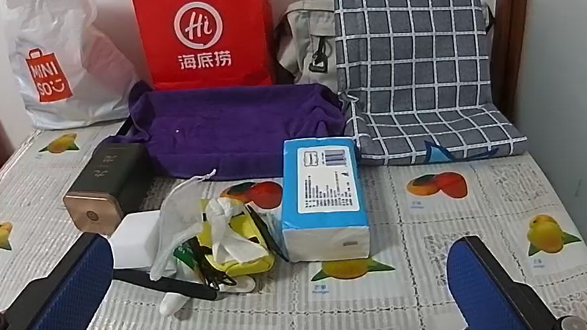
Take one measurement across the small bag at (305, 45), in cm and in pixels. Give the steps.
Real size ≈ 14.5 cm
Endpoints: (304, 0), (307, 83)
Apparent size = √((307 − 304)² + (83 − 0)²) = 83 px
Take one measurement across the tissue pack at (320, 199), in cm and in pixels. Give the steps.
Real size ≈ 8.5 cm
Endpoints: (283, 200), (362, 198)
Apparent size = √((362 − 283)² + (200 − 198)²) = 79 px
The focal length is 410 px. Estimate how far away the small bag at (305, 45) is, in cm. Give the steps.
Depth = focal length × real size / apparent size = 410 × 14.5 / 83 = 71.6 cm
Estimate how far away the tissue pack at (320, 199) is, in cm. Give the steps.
Depth = focal length × real size / apparent size = 410 × 8.5 / 79 = 44.1 cm
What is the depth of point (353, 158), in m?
0.484
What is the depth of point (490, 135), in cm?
54.6
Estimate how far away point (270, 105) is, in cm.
71.2
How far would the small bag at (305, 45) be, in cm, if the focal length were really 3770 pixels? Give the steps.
Depth = focal length × real size / apparent size = 3770 × 14.5 / 83 = 658.6 cm
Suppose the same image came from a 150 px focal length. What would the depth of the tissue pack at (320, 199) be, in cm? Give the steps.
Depth = focal length × real size / apparent size = 150 × 8.5 / 79 = 16.1 cm
